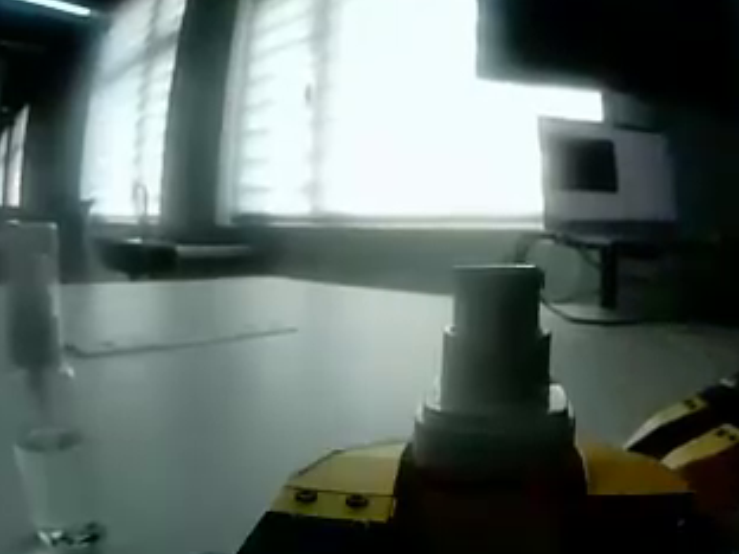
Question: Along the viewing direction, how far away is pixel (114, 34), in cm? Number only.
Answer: 334.3

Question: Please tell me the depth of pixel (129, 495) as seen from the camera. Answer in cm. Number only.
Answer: 19.4

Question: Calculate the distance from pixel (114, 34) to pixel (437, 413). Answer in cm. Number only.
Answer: 436.6

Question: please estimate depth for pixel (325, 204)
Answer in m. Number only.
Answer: 1.908

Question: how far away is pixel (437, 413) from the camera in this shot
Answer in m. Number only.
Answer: 0.095

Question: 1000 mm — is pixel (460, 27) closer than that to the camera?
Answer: no

